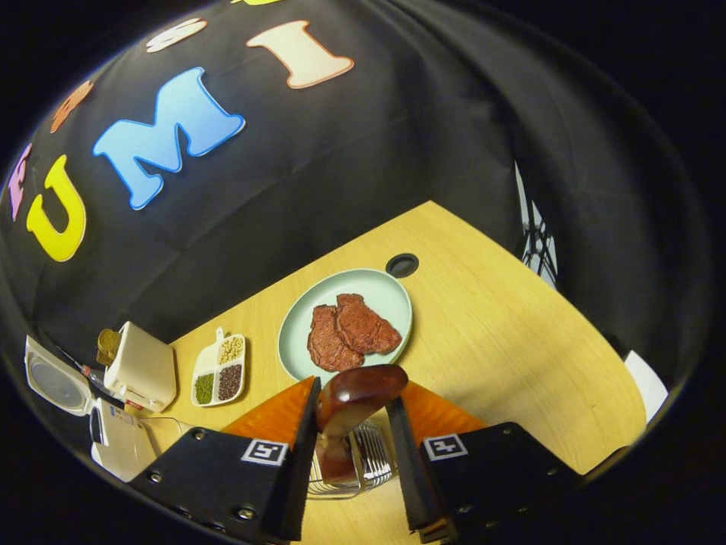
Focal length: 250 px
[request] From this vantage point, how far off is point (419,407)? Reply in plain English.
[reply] Measured from the camera, point (419,407) is 3.9 in away.
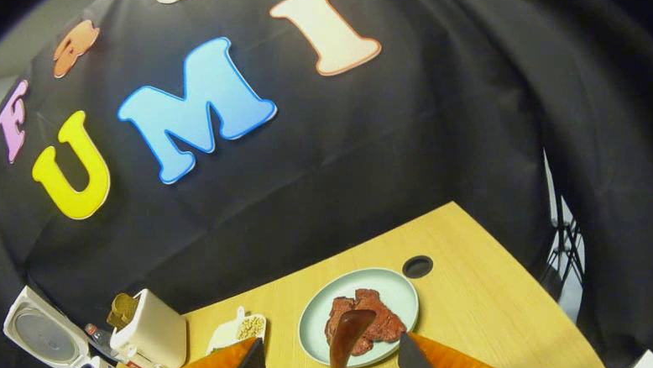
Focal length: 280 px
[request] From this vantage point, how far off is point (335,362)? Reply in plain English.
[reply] Measured from the camera, point (335,362) is 6.6 in away.
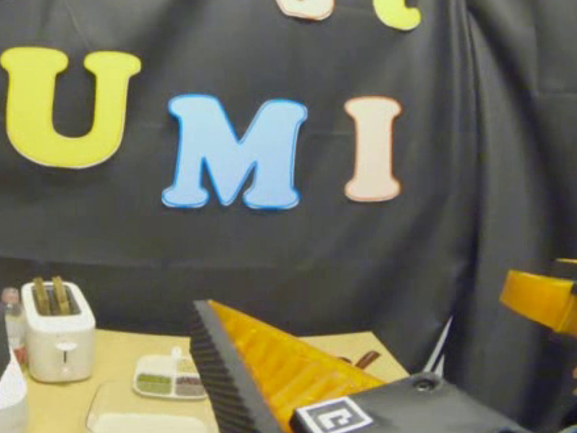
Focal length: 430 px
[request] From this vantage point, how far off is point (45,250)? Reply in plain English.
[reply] Measured from the camera, point (45,250) is 37.7 in away.
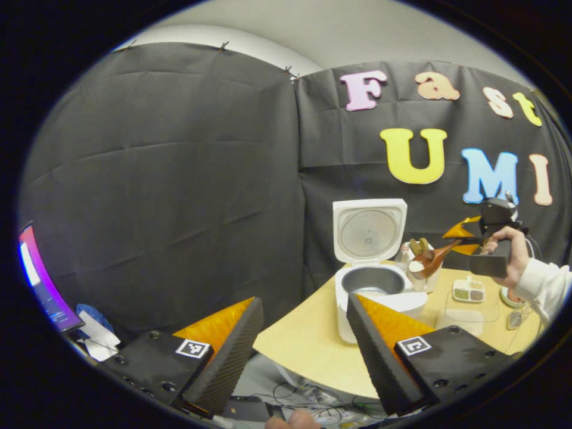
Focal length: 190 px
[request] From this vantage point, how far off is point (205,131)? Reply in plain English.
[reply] Measured from the camera, point (205,131) is 28.3 in away.
